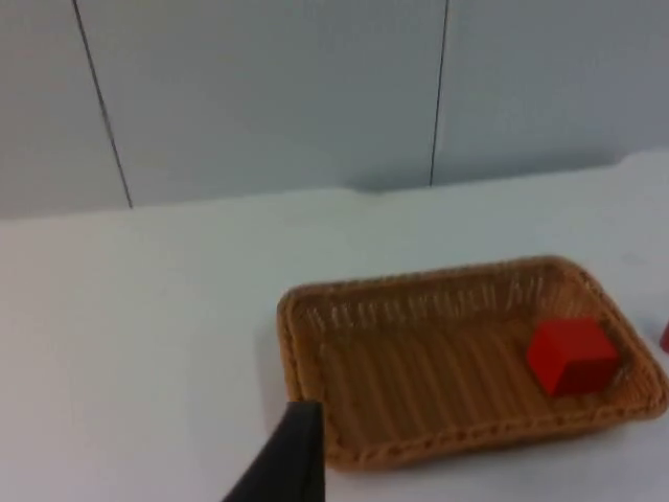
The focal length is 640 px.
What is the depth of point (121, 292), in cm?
70.5
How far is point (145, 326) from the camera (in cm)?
66.0
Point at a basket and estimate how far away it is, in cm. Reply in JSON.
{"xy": [304, 346], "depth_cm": 58.0}
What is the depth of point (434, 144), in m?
0.86
